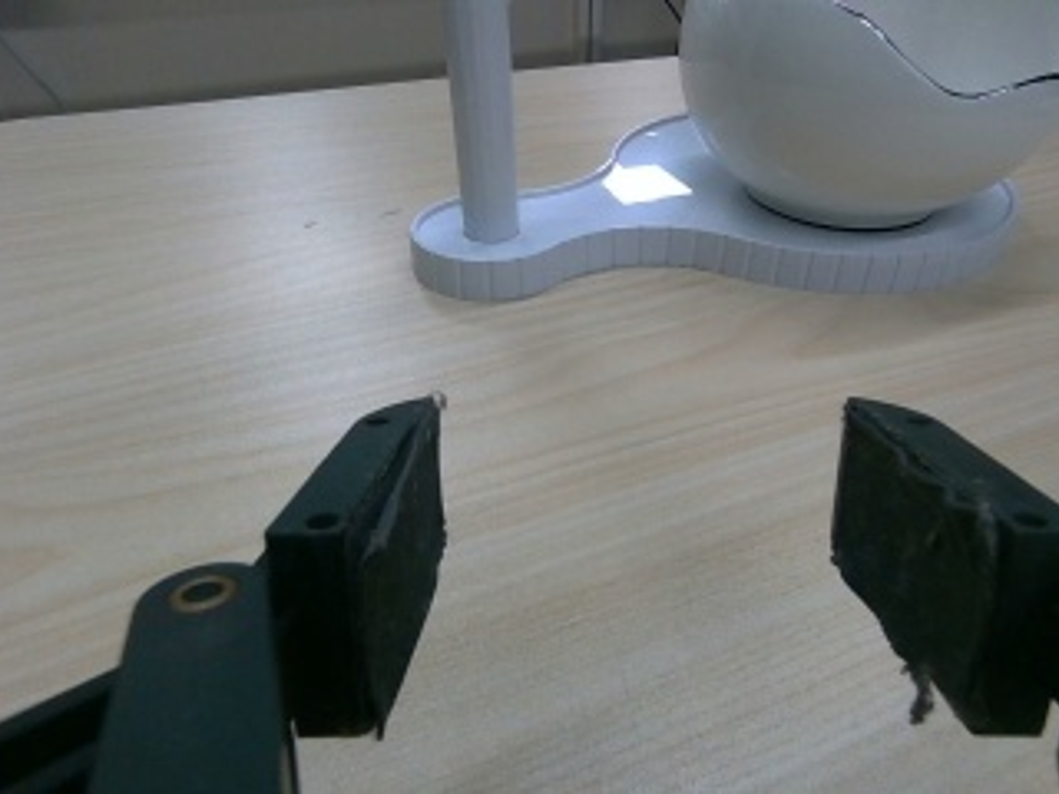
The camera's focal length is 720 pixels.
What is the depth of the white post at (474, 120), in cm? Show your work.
True size: about 1.8 cm
Edge pixels: (455, 122), (511, 118)
Size in pixels = sqrt((511 - 455)^2 + (122 - 118)^2) = 56 px
Depth = focal length * true size / size in pixels = 720 * 1.8 / 56 = 23.1 cm
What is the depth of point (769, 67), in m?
0.220
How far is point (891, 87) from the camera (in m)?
0.206
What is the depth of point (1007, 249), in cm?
28.6
